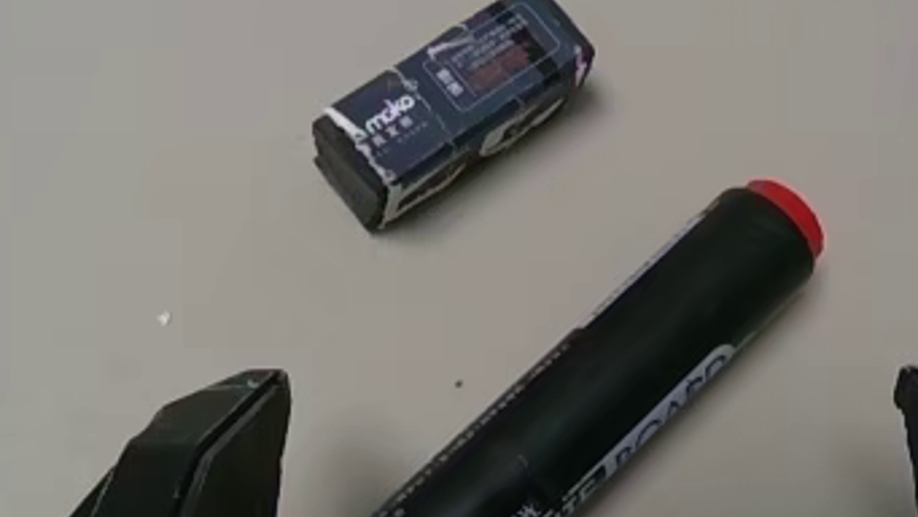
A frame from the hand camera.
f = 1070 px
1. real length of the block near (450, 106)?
4.5 centimeters.
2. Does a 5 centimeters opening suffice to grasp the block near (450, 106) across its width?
Yes.
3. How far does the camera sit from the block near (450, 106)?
15.6 centimeters.
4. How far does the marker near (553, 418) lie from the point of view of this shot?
14.3 centimeters.
